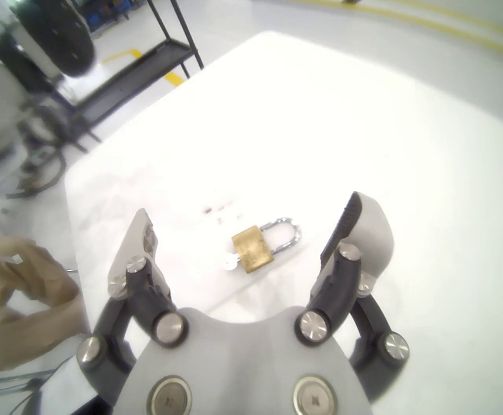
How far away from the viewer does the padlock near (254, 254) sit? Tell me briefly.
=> The padlock near (254, 254) sits 20.8 cm from the camera.
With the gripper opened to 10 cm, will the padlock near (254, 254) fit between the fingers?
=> yes
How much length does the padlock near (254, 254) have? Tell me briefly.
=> Lengthwise, the padlock near (254, 254) comes in at around 9.8 cm.
